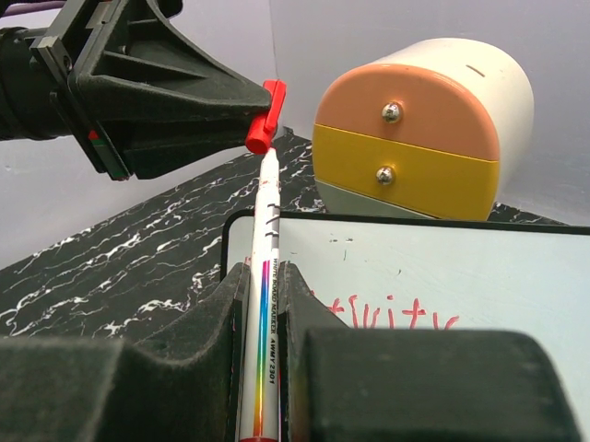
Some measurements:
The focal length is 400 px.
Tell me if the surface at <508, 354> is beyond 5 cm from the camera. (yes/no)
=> no
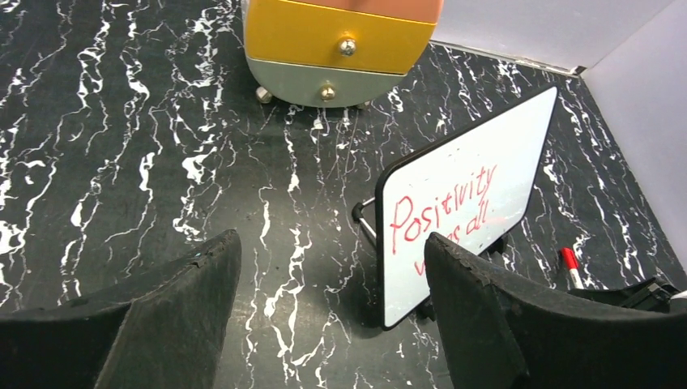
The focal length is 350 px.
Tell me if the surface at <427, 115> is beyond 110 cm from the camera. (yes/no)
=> no
